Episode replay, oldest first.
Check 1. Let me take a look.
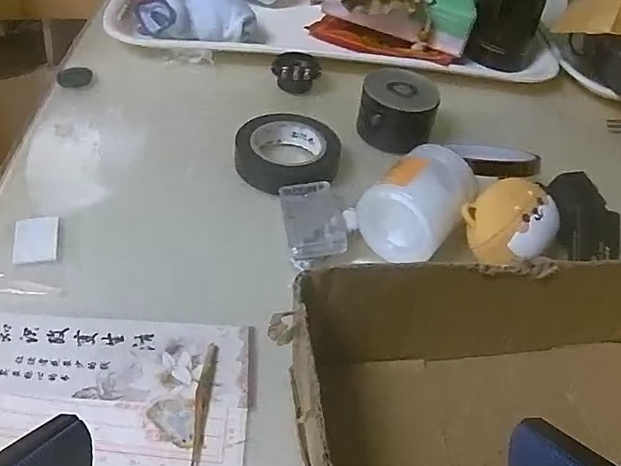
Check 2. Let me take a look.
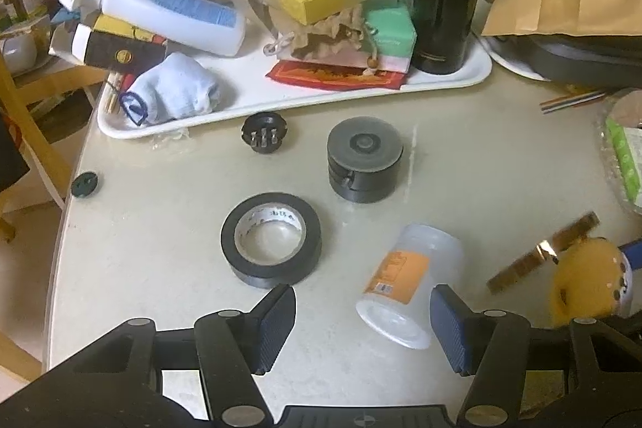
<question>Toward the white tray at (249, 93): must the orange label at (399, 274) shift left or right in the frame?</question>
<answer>left</answer>
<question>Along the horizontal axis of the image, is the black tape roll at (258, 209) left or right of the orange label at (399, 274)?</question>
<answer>left</answer>
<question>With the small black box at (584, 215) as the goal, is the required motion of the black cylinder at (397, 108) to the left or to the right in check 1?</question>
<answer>right</answer>
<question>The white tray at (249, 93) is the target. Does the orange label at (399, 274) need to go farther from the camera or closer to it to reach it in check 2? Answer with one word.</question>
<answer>farther</answer>
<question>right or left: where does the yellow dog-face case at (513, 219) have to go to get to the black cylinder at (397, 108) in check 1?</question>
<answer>left</answer>
